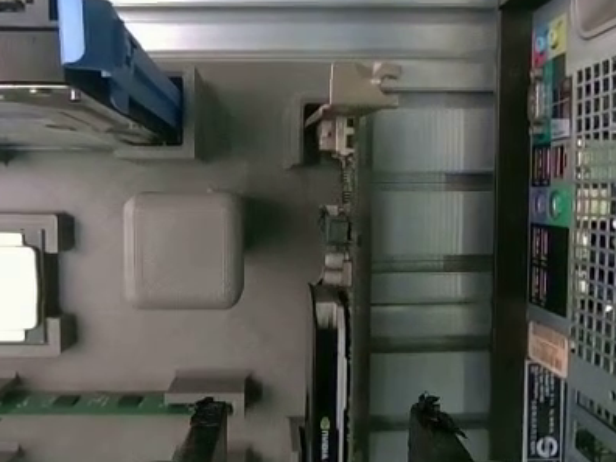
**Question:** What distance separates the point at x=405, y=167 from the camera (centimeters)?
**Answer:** Approx. 29.6 centimeters

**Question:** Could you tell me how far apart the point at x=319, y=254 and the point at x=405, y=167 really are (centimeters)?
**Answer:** Approx. 5.9 centimeters

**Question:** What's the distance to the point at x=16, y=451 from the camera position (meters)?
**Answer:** Approx. 0.285 meters

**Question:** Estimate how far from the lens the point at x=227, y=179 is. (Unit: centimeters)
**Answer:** Approx. 28.6 centimeters

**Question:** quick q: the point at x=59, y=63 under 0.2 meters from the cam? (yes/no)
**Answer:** Yes

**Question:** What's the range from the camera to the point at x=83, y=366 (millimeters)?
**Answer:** Approx. 287 millimeters

